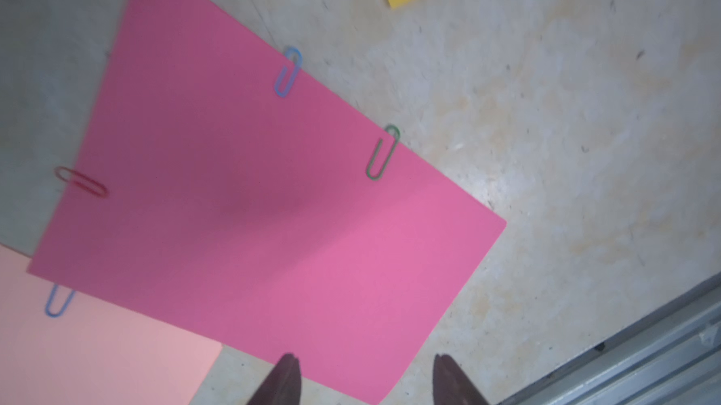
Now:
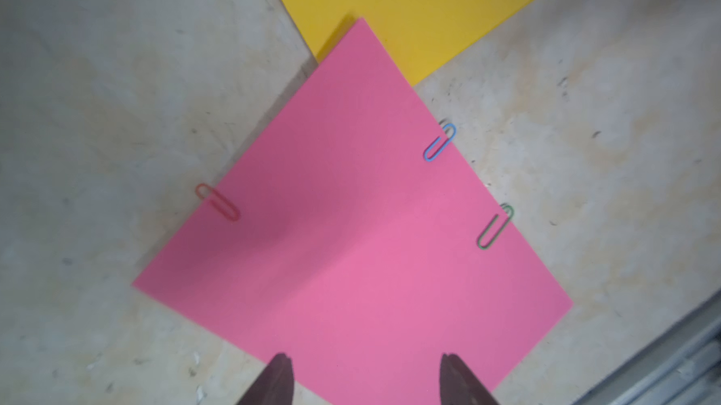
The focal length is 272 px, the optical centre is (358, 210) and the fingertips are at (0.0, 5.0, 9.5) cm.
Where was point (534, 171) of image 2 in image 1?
[568, 88]
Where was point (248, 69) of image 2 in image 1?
out of view
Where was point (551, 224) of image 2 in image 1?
[582, 149]
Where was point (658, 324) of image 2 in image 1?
[684, 281]
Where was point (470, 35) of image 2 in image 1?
out of view
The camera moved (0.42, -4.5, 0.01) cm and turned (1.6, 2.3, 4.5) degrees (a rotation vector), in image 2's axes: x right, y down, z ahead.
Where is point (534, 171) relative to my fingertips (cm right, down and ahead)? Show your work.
Same point in image 1: (568, 88)
Lens distortion: small
Corrected for the turn = (568, 88) rotated by (-1.6, -2.3, -4.5) degrees = (539, 85)
Disparity in y = 85 − 171 = -86 px
Pixels from centre = 85 − 210 = -125 px
Depth = (focal length × move down − pixels from centre × move ahead) ÷ disparity = (272 × (-4.5) − (-125) × 0.01) ÷ (-86) = (-1224 − (-1.25)) ÷ (-86) = -1222.75 ÷ (-86) = 14.2 cm
Right of the camera = (x − centre x) × depth ÷ focal length = (534 − 358) × 14.2 ÷ 272 = 9.2 cm
Down from the camera = (y − centre y) × depth ÷ focal length = (171 − 210) × 14.2 ÷ 272 = -2.0 cm
From the fingertips = (right, down, depth) − fingertips = (9.2, -2.0, 14.2) − (0.0, 5.0, 9.5) = (9.2, -7.0, 4.7) cm
Is that point where the fingertips would close? no
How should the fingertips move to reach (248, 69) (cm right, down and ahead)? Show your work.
Same point in image 1: out of view, so can't triangulate
Depth ≈ 11.1 cm
Right of the camera ≈ -4.5 cm
Down from the camera ≈ -5.4 cm
From the fingertips = (right, down, depth) − fingertips = (-4.5, -5.4, 11.1) − (0.0, 5.0, 9.5) = (-4.5, -10.4, 1.6) cm
Is that point where the fingertips would close? no
